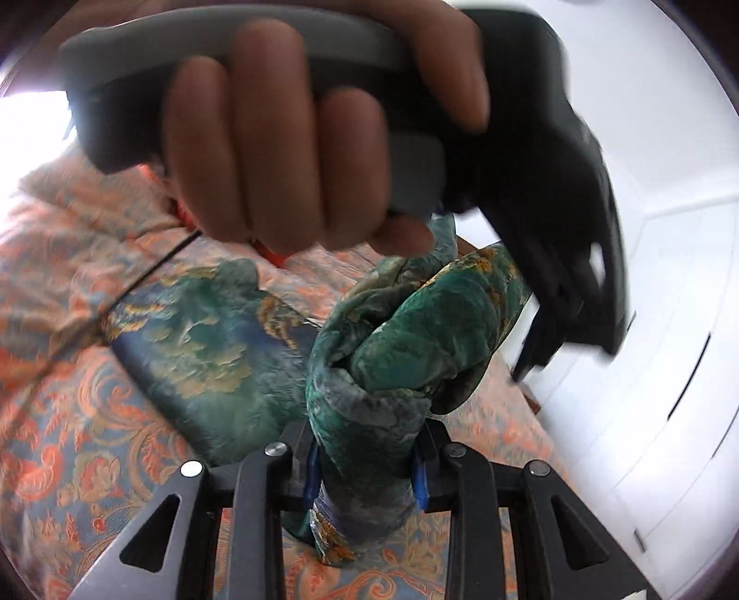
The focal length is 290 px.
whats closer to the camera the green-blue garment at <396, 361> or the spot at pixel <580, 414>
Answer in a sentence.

Between the green-blue garment at <396, 361> and the spot at pixel <580, 414>, the one more in the foreground is the green-blue garment at <396, 361>.

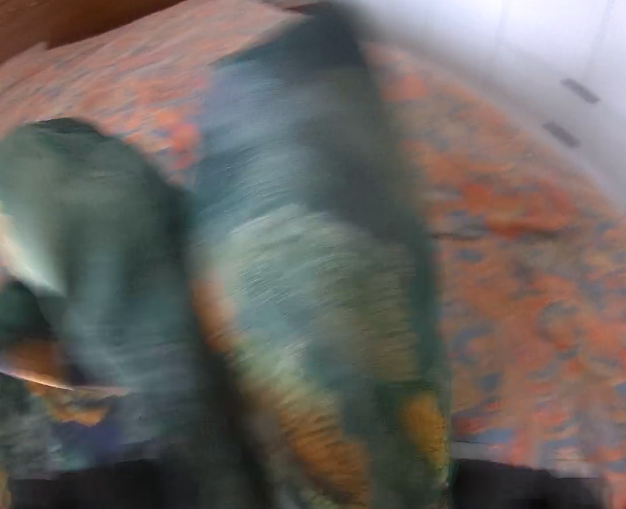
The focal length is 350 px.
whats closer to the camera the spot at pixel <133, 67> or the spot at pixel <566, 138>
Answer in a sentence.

Between the spot at pixel <133, 67> and the spot at pixel <566, 138>, the one more in the foreground is the spot at pixel <133, 67>.

